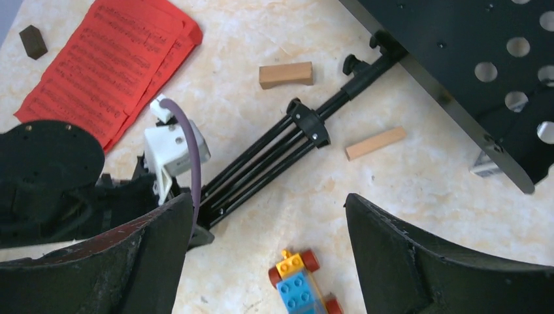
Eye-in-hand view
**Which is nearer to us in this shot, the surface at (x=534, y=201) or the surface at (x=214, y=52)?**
the surface at (x=534, y=201)

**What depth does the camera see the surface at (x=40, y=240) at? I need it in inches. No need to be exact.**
~9 inches

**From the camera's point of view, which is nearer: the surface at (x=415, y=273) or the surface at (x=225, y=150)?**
the surface at (x=415, y=273)

